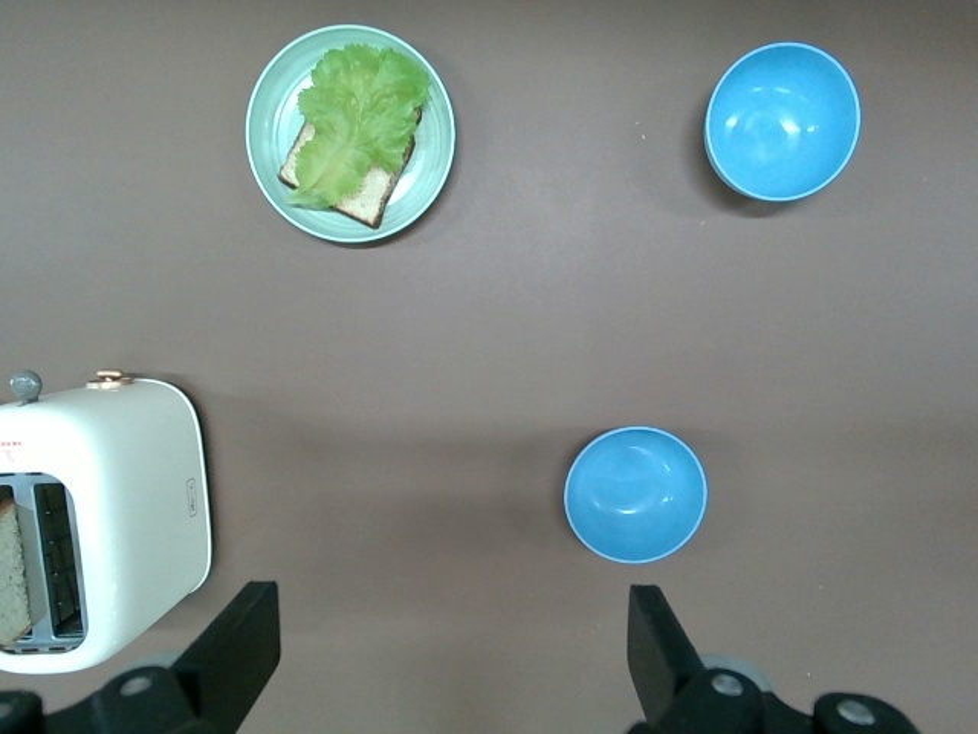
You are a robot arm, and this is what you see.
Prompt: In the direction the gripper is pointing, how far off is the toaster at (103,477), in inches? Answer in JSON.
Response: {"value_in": 11.8}

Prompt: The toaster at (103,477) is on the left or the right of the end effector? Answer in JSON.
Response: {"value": "left"}

